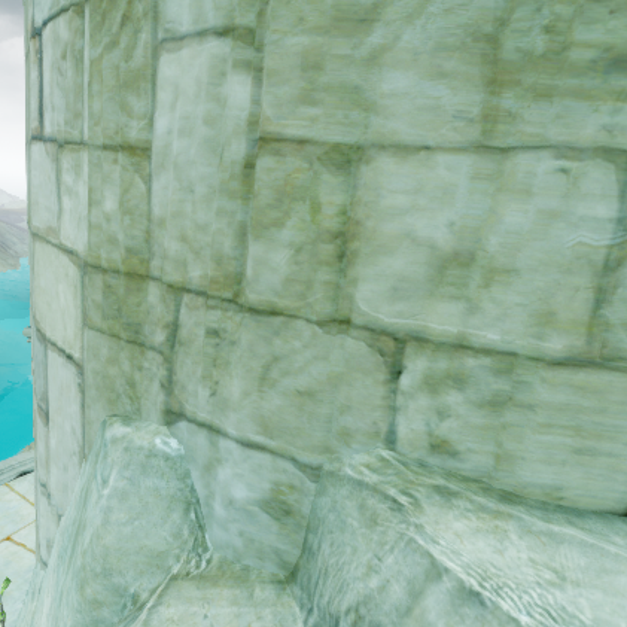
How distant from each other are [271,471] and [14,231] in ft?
228

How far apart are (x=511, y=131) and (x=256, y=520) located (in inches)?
42.7

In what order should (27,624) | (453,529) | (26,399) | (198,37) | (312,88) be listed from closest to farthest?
(453,529) → (312,88) → (198,37) → (27,624) → (26,399)

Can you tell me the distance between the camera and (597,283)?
0.92 metres

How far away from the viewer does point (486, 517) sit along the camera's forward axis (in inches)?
37.0

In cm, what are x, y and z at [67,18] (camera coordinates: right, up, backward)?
(-79, 94, -143)

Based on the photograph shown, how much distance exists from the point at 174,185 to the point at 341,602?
1.05 metres

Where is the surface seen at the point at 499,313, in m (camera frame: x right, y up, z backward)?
(0.36, 0.00, -0.97)

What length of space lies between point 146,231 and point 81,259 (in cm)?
38

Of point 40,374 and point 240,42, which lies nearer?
point 240,42

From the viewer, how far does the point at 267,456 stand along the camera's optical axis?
1.22m

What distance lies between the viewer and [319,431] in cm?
115

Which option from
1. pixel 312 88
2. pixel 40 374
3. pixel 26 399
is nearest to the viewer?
pixel 312 88

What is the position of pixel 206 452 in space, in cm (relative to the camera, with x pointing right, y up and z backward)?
(-30, -38, -131)

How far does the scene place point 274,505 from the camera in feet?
4.07

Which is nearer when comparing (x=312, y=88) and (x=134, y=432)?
(x=312, y=88)

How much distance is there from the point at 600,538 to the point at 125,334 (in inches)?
48.9

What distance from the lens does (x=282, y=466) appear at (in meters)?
1.21

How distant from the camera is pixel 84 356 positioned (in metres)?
1.60

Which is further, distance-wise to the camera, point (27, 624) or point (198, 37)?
point (27, 624)

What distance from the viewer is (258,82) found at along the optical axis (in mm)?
1043

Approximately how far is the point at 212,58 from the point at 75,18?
66 cm

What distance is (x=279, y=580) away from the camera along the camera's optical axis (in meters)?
1.27
